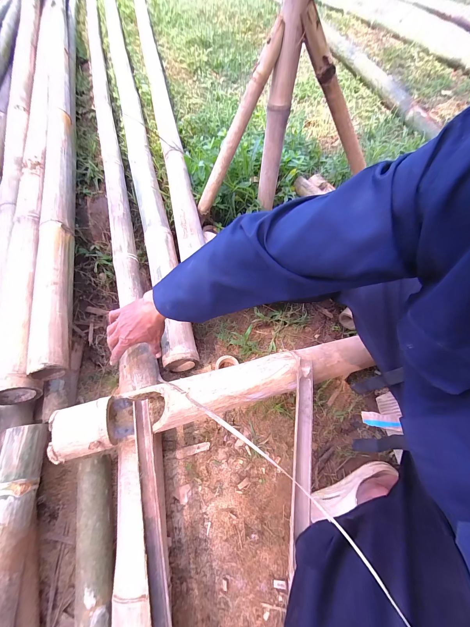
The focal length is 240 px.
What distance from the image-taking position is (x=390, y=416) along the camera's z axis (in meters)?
0.508

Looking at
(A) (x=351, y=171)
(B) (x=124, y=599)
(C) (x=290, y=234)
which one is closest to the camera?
(C) (x=290, y=234)

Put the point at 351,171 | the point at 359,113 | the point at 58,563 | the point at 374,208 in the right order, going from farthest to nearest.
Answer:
the point at 359,113 > the point at 351,171 > the point at 58,563 > the point at 374,208

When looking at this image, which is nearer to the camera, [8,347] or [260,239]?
[260,239]

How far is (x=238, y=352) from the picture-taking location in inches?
27.21

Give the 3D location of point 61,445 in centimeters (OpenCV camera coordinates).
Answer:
(-29.1, 22.2, 40.5)

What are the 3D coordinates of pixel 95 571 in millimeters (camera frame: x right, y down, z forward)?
(-240, 442, 414)

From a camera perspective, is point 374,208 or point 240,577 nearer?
point 374,208

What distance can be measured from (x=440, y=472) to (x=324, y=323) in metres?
0.546

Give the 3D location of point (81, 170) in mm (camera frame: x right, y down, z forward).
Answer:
(-568, -529, 890)

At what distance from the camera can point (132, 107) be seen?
1058 mm

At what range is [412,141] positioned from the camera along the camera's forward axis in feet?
3.297

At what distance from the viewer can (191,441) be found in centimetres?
57.0

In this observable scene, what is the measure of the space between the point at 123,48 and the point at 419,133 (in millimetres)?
1546

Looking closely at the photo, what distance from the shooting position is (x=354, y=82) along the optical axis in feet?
3.914

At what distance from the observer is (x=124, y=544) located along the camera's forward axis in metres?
0.411

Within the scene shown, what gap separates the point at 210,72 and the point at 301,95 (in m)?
0.483

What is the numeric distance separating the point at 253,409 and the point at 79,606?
1.460 ft

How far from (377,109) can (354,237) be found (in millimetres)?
1379

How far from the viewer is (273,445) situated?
581mm

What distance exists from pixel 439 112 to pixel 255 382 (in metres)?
1.534

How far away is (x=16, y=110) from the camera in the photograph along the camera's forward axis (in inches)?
35.11

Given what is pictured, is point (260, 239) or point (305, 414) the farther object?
point (305, 414)
